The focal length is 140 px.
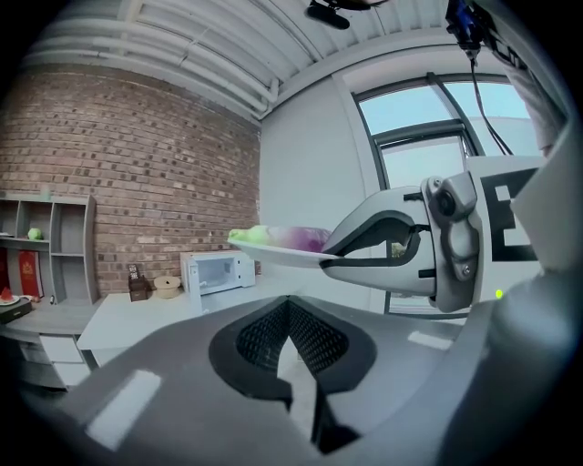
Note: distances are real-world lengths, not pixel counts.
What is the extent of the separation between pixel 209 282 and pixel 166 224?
493mm

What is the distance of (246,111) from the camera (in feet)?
4.069

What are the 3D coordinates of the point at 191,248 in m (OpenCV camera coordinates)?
(-0.715, 0.127, 0.870)

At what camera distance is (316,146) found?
1.008 meters

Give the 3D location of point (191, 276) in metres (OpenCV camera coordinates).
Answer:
(-0.316, 0.144, 0.375)

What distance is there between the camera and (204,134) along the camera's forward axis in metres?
0.940

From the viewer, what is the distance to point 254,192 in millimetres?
1367

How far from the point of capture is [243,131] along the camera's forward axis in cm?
127.5

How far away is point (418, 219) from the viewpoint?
0.085m

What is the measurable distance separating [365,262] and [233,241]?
12.0 centimetres

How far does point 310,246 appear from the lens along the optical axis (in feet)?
0.484

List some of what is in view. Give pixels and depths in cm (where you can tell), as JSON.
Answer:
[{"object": "plate", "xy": [273, 254], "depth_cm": 12.6}, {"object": "long white worktop", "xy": [136, 314]}, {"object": "red brick wall", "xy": [136, 173]}, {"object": "eggplant", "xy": [291, 238], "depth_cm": 14.4}, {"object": "small white microwave", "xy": [218, 271], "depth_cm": 97.9}]

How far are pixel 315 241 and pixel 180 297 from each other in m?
0.909

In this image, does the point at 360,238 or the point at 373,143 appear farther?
the point at 373,143

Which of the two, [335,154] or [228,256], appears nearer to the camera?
[228,256]

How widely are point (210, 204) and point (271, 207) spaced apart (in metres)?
0.541

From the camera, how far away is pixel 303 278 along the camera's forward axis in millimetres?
1004

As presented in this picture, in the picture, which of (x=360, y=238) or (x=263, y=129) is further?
(x=263, y=129)
